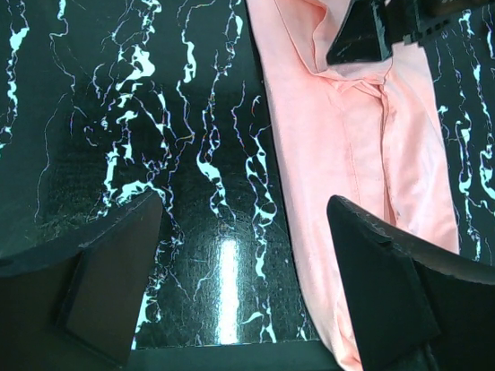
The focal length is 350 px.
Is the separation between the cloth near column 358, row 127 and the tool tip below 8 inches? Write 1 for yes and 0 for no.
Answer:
0
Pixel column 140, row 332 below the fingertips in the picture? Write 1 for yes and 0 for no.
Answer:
1
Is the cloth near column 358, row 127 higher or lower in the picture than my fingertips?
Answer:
higher
